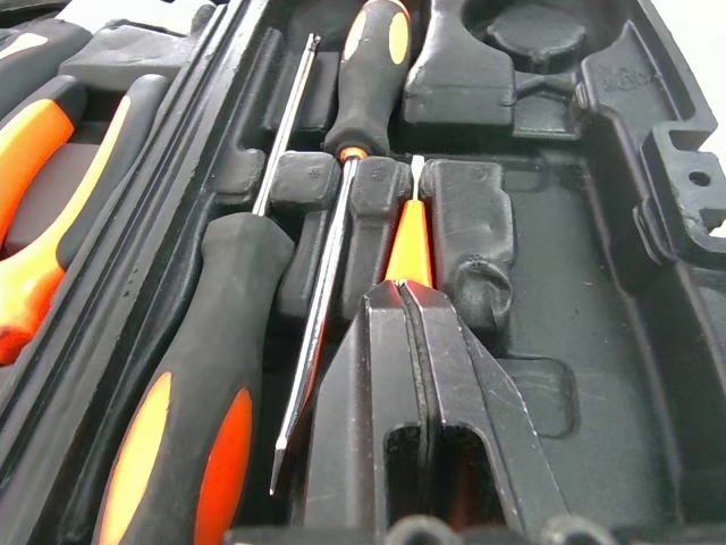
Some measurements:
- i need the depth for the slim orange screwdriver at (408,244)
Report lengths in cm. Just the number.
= 11.7
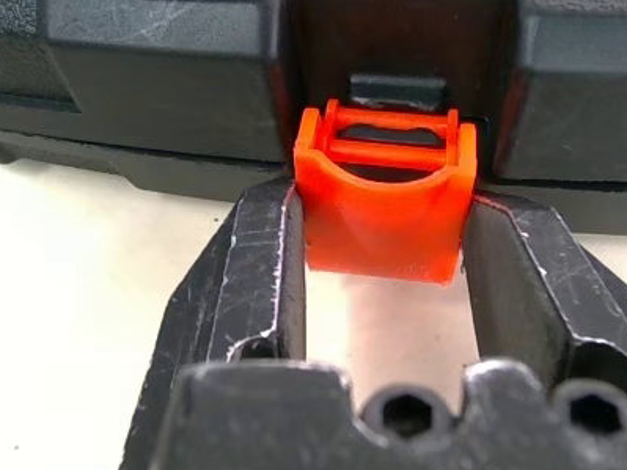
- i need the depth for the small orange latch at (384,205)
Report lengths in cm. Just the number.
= 8.9
